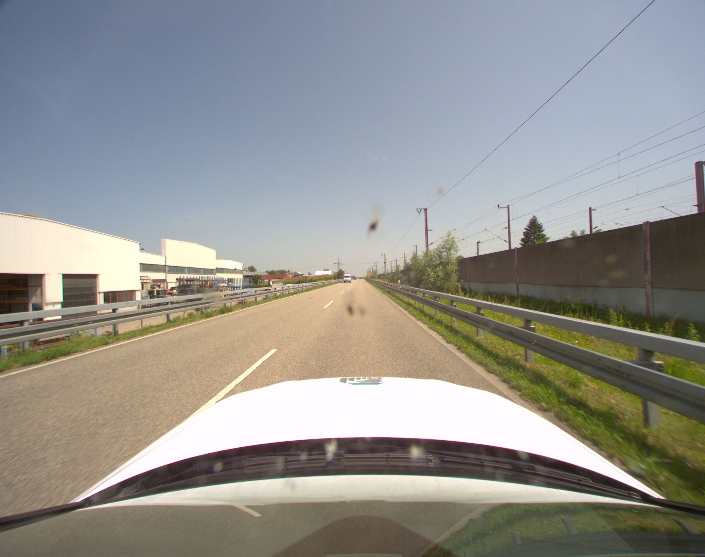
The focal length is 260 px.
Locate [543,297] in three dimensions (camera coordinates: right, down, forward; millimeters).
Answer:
(10049, 1105, 14267)

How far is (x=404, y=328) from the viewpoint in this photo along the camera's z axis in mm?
7688

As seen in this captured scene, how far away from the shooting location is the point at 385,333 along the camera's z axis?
700 centimetres

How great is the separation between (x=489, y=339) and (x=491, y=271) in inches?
609

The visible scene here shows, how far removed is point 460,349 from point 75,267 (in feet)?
115

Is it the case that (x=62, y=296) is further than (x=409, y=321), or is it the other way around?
(x=62, y=296)

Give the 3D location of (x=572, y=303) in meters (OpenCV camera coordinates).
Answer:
(9.15, 1.13, 11.21)

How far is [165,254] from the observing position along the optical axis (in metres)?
51.3

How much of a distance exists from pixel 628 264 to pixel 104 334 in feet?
56.9

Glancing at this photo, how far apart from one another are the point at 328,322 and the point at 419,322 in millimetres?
3025

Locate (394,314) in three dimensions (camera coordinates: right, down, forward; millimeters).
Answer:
(1513, 1506, 10720)

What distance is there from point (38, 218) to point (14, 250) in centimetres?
321

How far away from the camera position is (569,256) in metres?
12.4

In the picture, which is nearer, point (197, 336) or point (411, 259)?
point (197, 336)

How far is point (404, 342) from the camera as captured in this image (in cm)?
603

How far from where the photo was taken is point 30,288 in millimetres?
22515

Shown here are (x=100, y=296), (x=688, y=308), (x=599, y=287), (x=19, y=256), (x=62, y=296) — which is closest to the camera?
(x=688, y=308)

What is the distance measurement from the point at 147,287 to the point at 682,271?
191ft

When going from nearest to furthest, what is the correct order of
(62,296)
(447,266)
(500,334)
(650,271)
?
(500,334)
(650,271)
(447,266)
(62,296)

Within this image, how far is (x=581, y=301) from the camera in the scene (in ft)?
36.0

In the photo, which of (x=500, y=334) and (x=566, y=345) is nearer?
(x=566, y=345)

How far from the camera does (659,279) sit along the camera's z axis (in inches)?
343

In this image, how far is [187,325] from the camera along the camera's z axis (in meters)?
8.45
